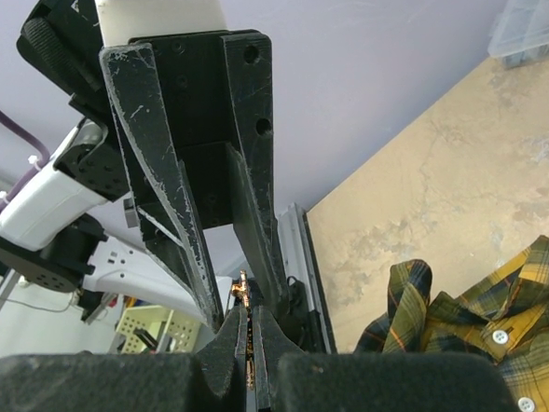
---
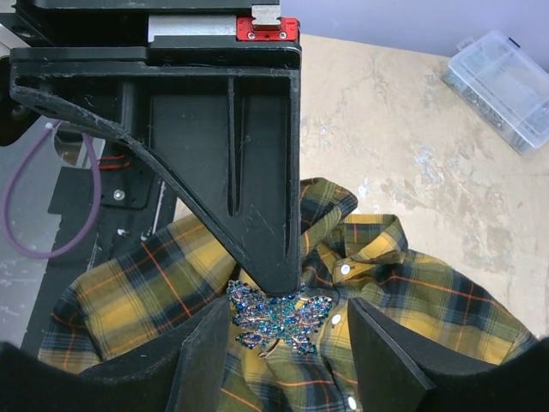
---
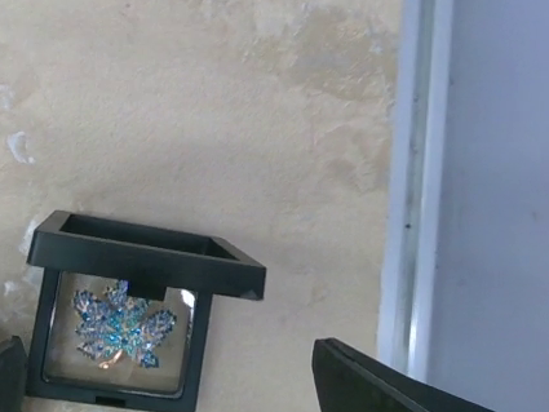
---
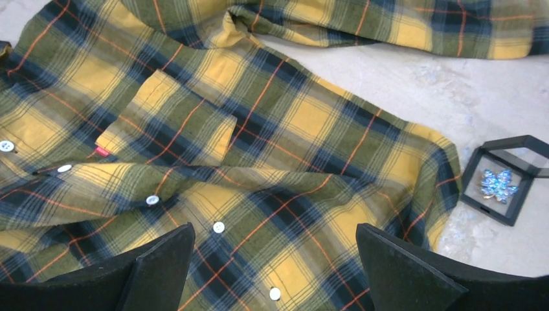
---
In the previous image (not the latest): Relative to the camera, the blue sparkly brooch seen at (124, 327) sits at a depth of 0.222 m.
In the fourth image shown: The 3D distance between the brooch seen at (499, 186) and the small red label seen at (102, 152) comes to 0.473 m.
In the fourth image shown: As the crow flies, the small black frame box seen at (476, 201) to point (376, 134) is 0.137 m.
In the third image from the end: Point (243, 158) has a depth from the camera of 0.139 m.
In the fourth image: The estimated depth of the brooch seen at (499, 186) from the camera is 0.323 m.
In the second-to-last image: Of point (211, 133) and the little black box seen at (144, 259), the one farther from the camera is point (211, 133).
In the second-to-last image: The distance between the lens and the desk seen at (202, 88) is 0.248 m.
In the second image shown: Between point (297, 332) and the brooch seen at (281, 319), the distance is 0.008 m.
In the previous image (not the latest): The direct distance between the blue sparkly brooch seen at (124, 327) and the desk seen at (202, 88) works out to 0.109 m.
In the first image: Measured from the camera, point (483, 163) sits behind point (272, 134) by 0.368 m.
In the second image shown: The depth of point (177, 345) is 0.088 m.
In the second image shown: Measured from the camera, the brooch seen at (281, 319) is 0.144 m away.
